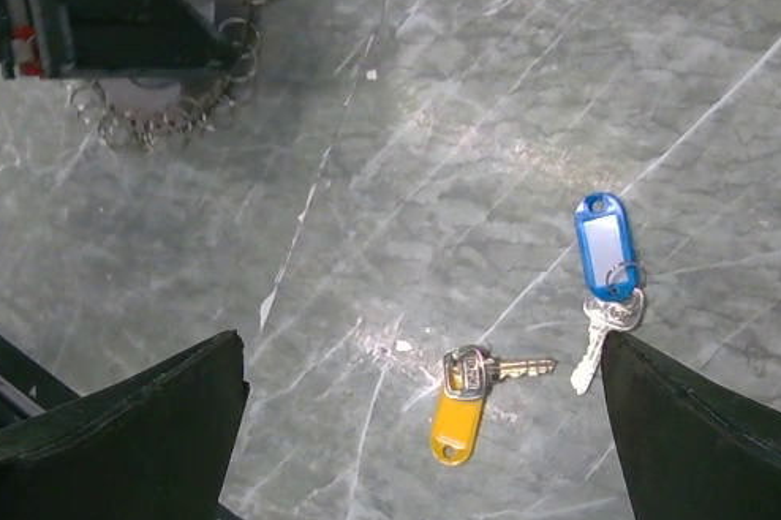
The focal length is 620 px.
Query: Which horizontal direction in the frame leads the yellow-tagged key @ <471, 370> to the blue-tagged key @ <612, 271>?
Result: right
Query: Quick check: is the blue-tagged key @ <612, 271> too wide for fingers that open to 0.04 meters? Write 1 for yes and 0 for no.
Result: 0
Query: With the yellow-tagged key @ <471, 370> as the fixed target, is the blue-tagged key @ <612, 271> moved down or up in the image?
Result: down
